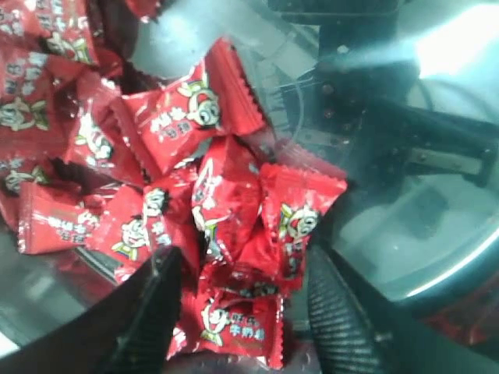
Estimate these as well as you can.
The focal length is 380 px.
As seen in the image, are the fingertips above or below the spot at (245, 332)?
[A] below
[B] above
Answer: B
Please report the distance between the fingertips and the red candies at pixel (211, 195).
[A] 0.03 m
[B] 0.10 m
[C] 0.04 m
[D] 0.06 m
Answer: A
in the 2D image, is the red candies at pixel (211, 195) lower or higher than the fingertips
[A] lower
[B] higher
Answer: B
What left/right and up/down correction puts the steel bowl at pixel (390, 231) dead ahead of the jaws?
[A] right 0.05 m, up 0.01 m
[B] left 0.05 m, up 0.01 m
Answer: A
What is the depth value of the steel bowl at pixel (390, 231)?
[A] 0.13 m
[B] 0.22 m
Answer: A
